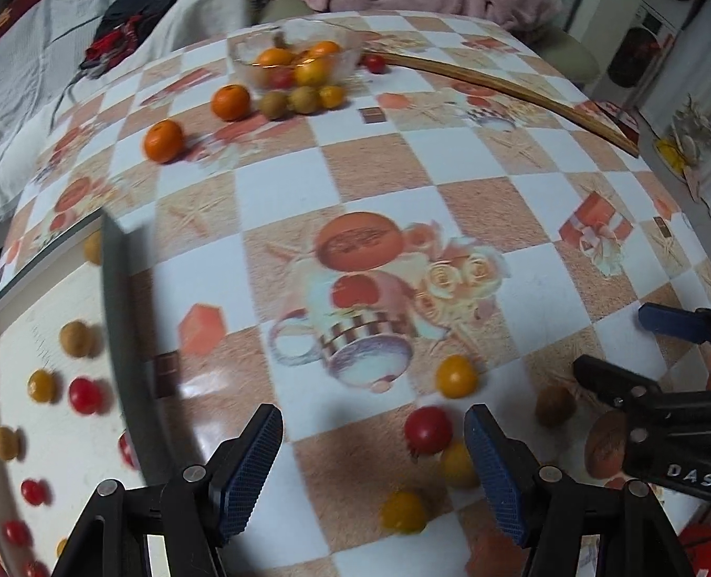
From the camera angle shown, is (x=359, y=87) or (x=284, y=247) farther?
(x=359, y=87)

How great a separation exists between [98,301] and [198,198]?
0.335 ft

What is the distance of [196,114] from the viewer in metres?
0.261

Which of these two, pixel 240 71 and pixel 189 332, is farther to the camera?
pixel 240 71

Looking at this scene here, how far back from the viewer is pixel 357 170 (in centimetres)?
21.8

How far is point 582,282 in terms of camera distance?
0.603 ft

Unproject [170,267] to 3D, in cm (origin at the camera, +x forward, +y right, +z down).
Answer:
(18.5, -11.9, -1.6)

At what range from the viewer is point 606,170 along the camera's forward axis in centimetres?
24.3

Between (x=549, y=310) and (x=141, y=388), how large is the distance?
24.5cm

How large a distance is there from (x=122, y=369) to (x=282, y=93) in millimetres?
236

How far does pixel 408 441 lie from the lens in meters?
0.134

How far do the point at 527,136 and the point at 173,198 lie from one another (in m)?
0.309

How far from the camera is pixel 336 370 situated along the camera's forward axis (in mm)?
159

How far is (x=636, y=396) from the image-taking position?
0.090m

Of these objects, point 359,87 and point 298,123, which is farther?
point 359,87

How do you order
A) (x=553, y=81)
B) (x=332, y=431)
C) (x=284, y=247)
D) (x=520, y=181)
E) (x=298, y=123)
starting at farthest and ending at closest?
(x=553, y=81), (x=298, y=123), (x=520, y=181), (x=284, y=247), (x=332, y=431)

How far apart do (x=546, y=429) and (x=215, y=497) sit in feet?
0.541

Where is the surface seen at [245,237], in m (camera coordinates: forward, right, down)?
(0.193, -0.069, -0.033)

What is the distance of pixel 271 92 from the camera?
0.762ft

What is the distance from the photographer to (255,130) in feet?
0.796

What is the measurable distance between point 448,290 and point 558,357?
0.080m

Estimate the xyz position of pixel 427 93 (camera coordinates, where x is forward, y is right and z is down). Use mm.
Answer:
(272, 67, -195)

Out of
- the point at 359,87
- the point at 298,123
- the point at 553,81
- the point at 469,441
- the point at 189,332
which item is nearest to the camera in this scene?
the point at 469,441
